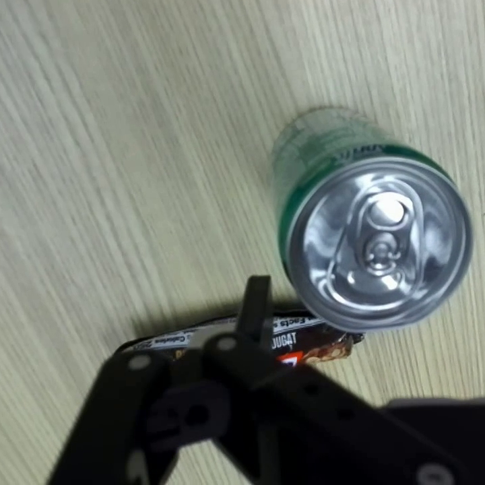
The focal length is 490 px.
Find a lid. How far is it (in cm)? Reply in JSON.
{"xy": [380, 234], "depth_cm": 13.7}
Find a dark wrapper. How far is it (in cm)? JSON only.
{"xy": [309, 342], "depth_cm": 25.0}
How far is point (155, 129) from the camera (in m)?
0.22
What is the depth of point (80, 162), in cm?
22.2
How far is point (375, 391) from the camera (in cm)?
29.5
